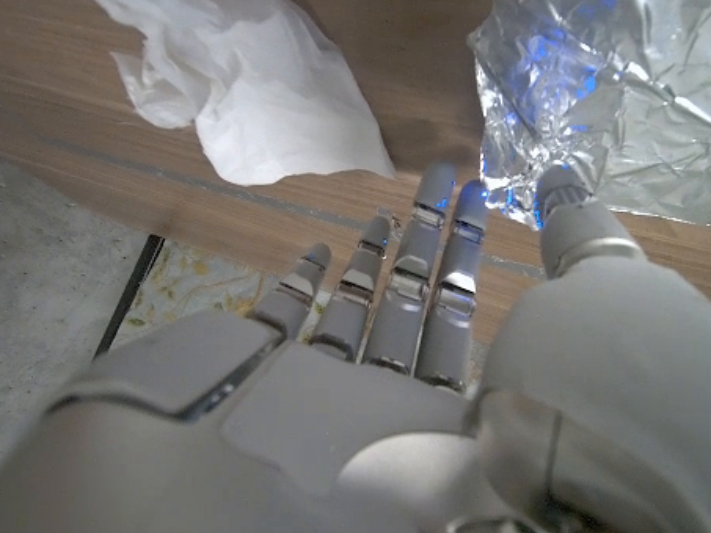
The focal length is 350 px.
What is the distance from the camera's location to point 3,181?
2.064 feet

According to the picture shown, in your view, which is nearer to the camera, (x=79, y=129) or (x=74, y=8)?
(x=74, y=8)

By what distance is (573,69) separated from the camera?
0.115m

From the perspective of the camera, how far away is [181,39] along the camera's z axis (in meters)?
0.150

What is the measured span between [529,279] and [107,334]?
73.9 centimetres

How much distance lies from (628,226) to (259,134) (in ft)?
0.704

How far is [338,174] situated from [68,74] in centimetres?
20.2

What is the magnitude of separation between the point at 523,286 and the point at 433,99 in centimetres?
18.1

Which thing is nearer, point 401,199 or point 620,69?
point 620,69

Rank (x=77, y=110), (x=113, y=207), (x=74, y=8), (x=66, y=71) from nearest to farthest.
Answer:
(x=74, y=8) → (x=66, y=71) → (x=77, y=110) → (x=113, y=207)

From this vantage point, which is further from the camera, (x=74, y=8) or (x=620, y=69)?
(x=74, y=8)

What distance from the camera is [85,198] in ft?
2.099

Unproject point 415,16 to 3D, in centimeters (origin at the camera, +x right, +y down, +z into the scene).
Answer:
(2.3, -8.4, 12.8)

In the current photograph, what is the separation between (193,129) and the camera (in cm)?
27.6

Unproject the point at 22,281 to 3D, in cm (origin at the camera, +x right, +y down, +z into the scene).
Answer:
(-54.1, 2.6, 67.7)

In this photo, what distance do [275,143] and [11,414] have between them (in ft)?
2.565

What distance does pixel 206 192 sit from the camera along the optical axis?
1.277 feet

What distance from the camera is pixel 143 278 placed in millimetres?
714

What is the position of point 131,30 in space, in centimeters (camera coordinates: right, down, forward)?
(-11.5, -11.5, 21.1)

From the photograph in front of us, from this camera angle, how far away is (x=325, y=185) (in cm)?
26.8

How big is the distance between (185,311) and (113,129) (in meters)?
0.369

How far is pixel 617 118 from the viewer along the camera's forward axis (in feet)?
0.401

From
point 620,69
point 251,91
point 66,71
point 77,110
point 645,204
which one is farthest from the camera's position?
point 77,110
